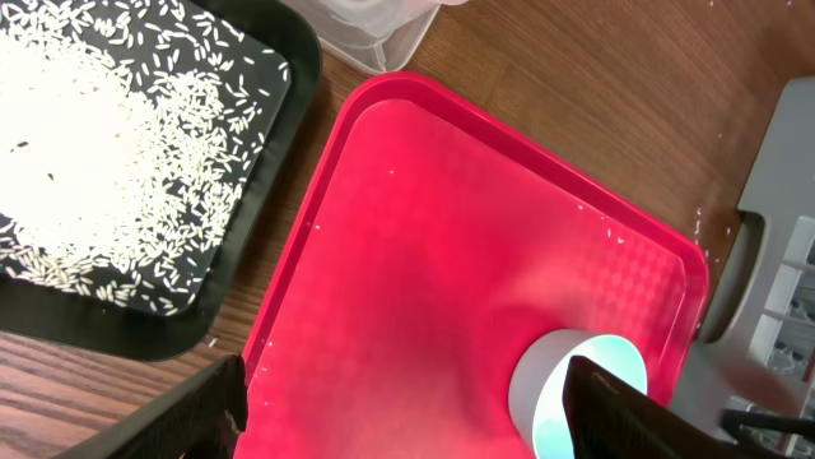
- Does the black tray @ column 46, row 314 appear on the left or right relative to the tool tip?
A. right B. left
- B.
- How far forward along the approach axis does the black tray @ column 46, row 314 sit relative to the gripper's fingertips?
A. 0.380 meters B. 0.085 meters C. 0.180 meters
- B.
